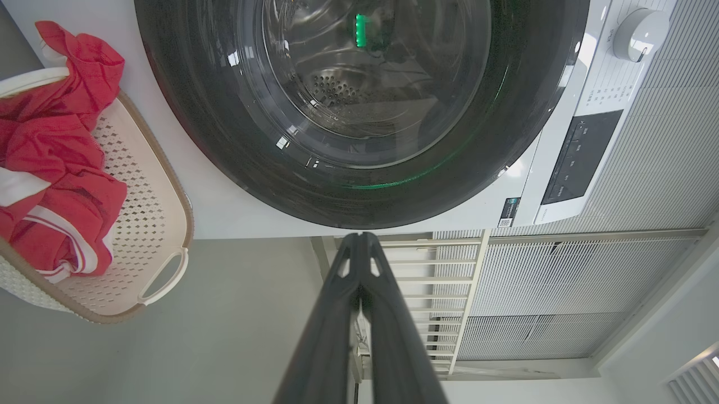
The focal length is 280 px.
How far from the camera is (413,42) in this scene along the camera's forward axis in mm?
345

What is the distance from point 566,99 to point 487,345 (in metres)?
2.897

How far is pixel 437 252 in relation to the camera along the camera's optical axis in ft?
6.329

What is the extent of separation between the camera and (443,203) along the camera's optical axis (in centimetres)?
41.8

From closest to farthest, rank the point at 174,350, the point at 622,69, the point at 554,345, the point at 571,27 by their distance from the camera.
the point at 571,27 < the point at 622,69 < the point at 174,350 < the point at 554,345

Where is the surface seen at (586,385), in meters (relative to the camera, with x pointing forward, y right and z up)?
(2.447, 2.075, -1.559)

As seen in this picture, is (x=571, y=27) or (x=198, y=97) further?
(x=198, y=97)

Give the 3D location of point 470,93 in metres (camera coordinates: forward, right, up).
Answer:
(0.352, 0.141, 0.161)

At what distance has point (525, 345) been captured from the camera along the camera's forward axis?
8.685ft

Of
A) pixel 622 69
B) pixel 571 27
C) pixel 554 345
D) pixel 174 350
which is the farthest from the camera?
pixel 554 345

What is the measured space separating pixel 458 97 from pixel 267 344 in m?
1.086

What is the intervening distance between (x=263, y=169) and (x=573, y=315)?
114.07 inches

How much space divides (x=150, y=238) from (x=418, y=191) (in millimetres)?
472

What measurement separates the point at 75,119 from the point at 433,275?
6.705 ft

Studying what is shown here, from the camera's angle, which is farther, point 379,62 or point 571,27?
point 379,62

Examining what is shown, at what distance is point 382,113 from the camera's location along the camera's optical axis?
40.0 cm

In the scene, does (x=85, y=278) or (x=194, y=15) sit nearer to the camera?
(x=194, y=15)

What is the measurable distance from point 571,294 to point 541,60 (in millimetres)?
2518

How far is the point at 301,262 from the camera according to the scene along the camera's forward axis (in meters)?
1.531

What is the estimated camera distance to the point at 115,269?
1.414ft

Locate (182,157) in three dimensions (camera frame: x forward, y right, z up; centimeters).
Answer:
(44.2, -29.5, 9.8)

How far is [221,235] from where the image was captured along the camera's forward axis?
21.96 inches

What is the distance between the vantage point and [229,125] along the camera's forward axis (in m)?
0.368
